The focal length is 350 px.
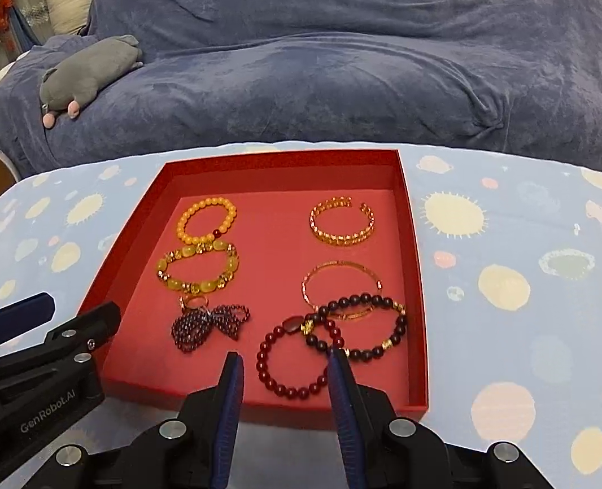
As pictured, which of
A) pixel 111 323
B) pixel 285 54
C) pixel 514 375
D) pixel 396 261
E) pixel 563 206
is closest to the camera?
pixel 111 323

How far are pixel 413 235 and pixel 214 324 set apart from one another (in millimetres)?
158

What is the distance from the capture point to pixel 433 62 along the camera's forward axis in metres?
0.74

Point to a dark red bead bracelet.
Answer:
[283, 389]

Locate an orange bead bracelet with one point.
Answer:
(192, 238)

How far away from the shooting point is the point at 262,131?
32.55 inches

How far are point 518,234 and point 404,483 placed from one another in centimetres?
29.7

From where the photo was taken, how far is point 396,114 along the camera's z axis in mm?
754

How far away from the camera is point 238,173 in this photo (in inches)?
13.81

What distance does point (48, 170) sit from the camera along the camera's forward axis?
96.0 centimetres

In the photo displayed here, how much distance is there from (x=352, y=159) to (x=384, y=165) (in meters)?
0.03

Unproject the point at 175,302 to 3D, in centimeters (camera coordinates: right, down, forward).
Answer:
(-10.4, 4.8, 27.6)

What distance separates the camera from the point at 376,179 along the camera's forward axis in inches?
13.30

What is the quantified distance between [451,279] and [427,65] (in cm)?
69.5

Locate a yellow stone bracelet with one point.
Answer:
[198,287]

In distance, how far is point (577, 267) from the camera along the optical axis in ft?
0.82

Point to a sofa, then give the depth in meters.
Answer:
(339,39), 0.905 meters

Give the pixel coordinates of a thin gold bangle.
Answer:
[339, 263]

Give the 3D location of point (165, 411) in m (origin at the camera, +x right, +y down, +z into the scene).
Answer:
(-0.093, 0.114, 0.208)

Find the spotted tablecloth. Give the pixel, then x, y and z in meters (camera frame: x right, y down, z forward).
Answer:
(537,349), at (0.174, 0.072, 0.205)

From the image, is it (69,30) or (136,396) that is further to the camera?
(69,30)

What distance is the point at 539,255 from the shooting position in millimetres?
265

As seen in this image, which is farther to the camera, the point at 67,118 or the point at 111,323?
the point at 67,118
